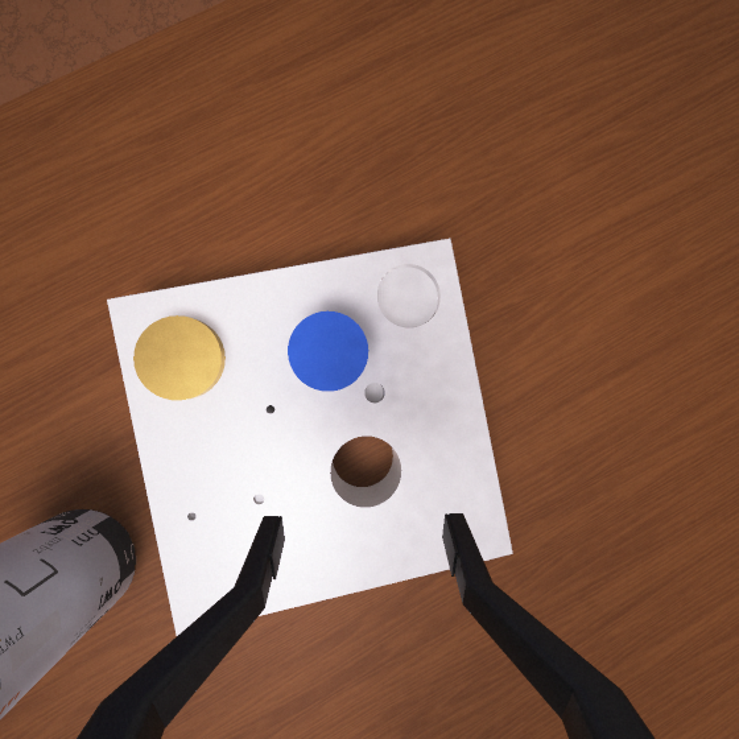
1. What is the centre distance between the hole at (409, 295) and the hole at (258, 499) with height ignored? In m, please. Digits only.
0.160
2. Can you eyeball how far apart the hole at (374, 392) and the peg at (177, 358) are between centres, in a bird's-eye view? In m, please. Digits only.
0.120
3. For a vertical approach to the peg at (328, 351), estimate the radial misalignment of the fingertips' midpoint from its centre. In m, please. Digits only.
0.063
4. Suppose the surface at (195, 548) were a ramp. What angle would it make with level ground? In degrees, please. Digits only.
0
